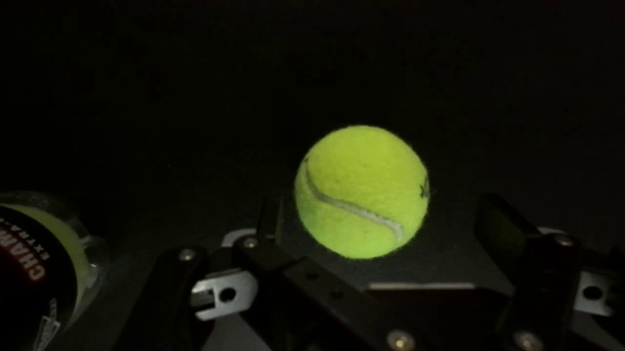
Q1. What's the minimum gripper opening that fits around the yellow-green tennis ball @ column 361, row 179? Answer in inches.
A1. 2.5 in

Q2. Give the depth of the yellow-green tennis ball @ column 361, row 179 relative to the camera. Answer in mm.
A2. 155 mm

